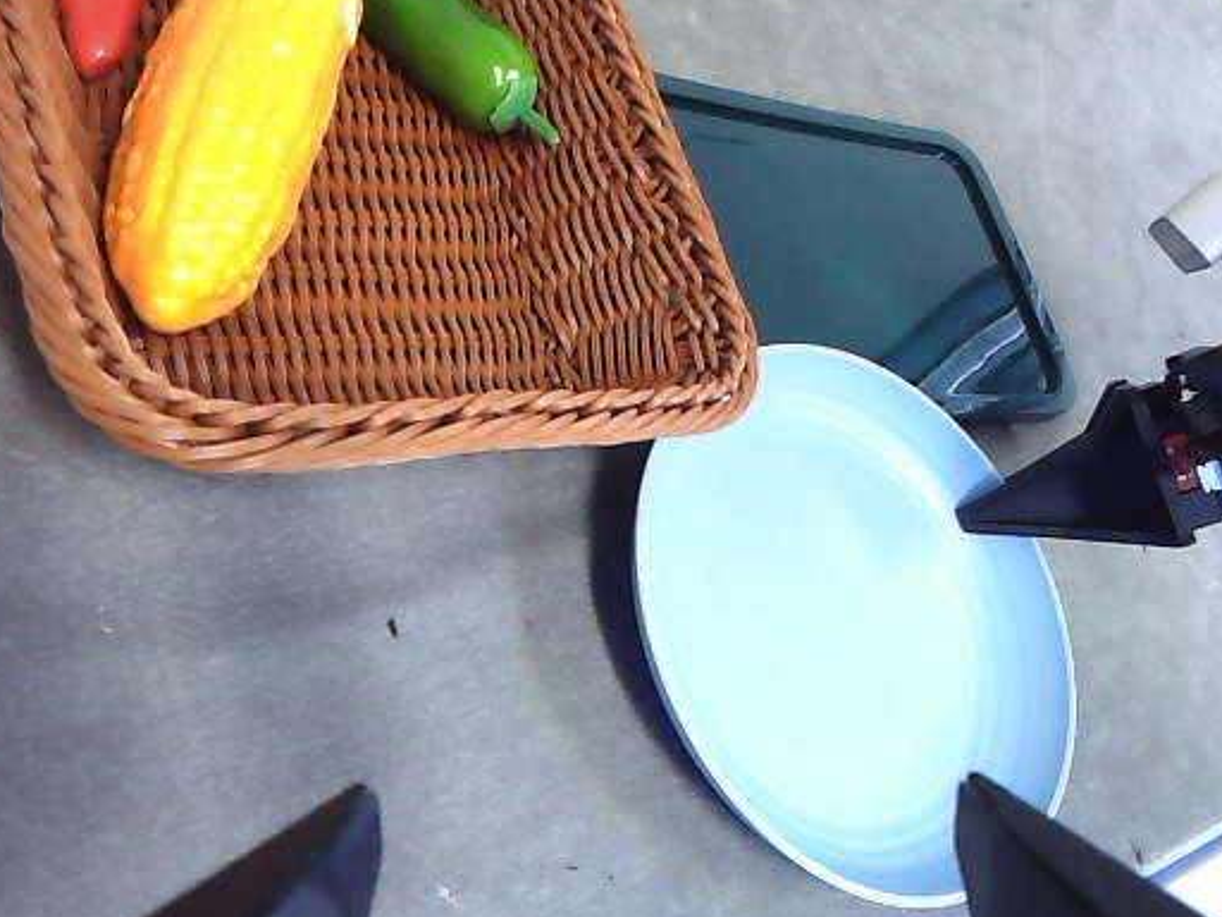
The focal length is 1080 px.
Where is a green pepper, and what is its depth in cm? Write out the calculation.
Pixel: (461, 51)
Edges: (430, 93), (496, 18)
Span in the image = √((496 - 430)² + (93 - 18)²) = 100 px
True span ≈ 3.2 cm
Depth = focal length × true span / span in the image = 1080 × 3.2 / 100 = 34.6 cm
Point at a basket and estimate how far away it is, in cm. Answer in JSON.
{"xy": [509, 287], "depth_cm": 35.9}
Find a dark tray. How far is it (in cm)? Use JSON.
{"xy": [846, 237], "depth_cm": 49.5}
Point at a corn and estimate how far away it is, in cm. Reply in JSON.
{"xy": [223, 130], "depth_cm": 27.0}
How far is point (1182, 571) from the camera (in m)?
0.553
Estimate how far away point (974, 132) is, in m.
0.609
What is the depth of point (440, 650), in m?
0.306
